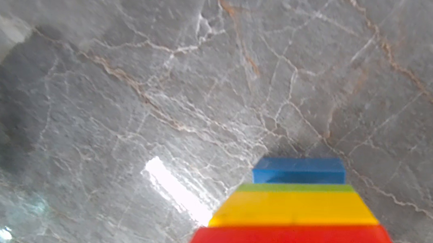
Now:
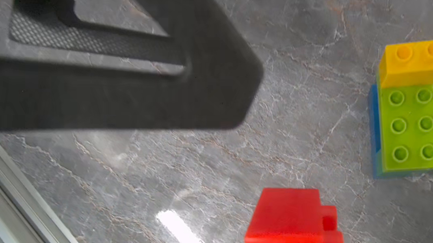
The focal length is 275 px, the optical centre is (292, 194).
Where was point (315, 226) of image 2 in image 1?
moved
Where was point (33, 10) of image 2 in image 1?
moved
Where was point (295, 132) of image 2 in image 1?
[131, 223]
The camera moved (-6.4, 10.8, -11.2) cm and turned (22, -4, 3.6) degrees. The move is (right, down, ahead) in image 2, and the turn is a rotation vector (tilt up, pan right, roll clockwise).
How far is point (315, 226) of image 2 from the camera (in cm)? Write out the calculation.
Match in image 1: it moved, so can't triangulate
Depth by eye ≈ 7.3 cm
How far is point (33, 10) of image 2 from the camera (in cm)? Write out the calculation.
Match in image 1: it moved, so can't triangulate
Depth by eye ≈ 10.3 cm
